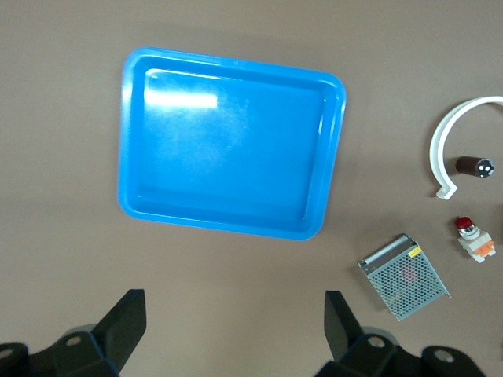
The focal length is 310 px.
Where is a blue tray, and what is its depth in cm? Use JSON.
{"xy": [236, 148], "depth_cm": 49.8}
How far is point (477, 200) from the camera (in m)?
0.521
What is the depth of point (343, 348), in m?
0.117
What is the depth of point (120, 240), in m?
0.532
